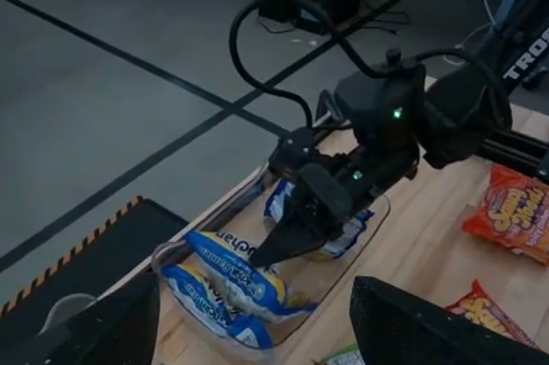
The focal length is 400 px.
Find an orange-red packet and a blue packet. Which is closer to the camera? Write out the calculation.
Orange-red packet: pixel (522, 217), depth ≈ 52.9 cm
Blue packet: pixel (235, 324), depth ≈ 39.1 cm
Comparison: 39.1 < 52.9
Answer: blue packet
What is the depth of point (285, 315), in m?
0.423
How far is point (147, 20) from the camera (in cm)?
340.8
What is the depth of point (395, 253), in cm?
54.9
